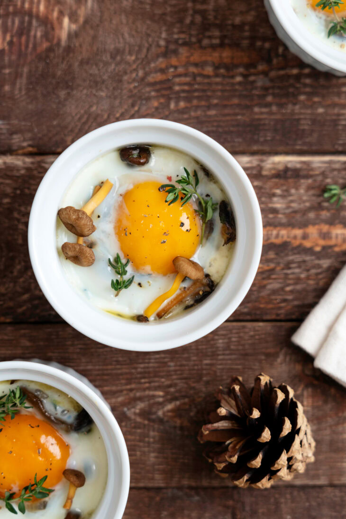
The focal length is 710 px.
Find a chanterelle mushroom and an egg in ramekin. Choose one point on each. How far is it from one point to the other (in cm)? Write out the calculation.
Chanterelle mushroom: pixel (182, 273), depth ≈ 28.0 cm
Egg in ramekin: pixel (145, 232), depth ≈ 28.5 cm
Difference across the image ≈ 2.2 cm
Depth difference = 28.5 - 28.0 = 0.5 cm
Distance = √(difference across the image² + depth difference²) = √(2.2² + 0.5²) = 2.3 cm
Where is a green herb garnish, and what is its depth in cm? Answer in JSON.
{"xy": [188, 194], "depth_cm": 28.0}
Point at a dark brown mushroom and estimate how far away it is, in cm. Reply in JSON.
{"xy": [72, 425], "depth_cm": 29.9}
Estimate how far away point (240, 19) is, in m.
0.313
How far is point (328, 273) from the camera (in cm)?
32.4
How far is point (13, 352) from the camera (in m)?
0.320
